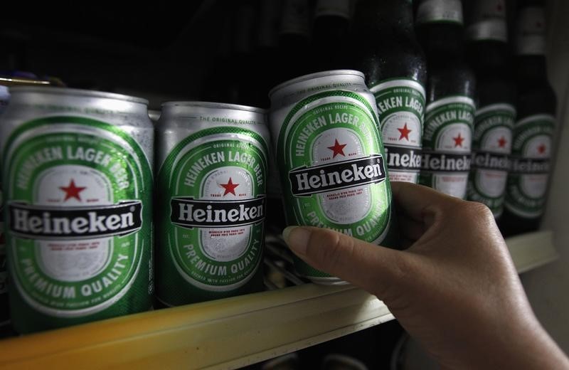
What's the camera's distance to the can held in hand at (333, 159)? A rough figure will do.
The depth is 0.23 m.
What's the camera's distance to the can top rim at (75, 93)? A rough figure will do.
The depth is 0.19 m.
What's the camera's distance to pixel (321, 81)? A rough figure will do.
The depth is 0.24 m.
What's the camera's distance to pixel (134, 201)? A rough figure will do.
The depth is 0.21 m.
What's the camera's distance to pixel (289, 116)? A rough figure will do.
The depth is 0.24 m.
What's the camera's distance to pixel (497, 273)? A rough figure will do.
The depth is 0.22 m.
